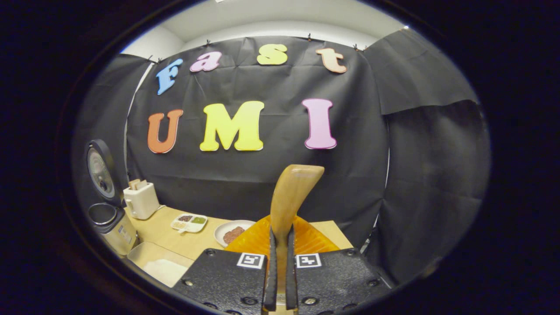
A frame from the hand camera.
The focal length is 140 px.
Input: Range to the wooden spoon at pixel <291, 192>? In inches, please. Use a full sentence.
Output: In camera coordinates, the wooden spoon at pixel <291, 192> has a depth of 3.9 in.
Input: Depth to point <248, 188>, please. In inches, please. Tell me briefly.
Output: The picture puts point <248, 188> at a depth of 27.5 in.
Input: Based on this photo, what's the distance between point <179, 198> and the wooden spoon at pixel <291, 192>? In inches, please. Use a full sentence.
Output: distance from point <179, 198> to the wooden spoon at pixel <291, 192> is roughly 34.7 in
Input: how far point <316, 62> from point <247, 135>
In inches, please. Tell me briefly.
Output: From point <316, 62> to point <247, 135> it is 27.4 in.
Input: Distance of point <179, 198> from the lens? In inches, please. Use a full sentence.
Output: The distance between the camera and point <179, 198> comes out to 26.3 in.
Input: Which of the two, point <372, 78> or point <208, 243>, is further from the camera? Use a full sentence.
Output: Out of point <372, 78> and point <208, 243>, the one further from the camera is point <372, 78>.
